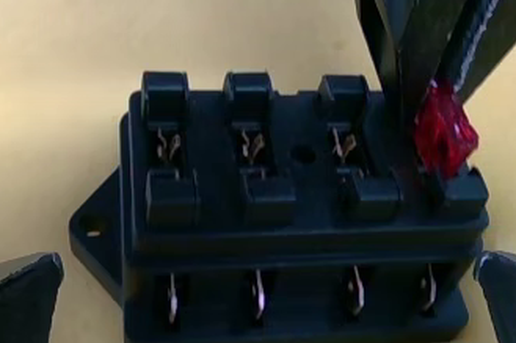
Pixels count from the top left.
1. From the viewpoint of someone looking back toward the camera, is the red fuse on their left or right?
left
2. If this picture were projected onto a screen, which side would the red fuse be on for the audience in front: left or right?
right
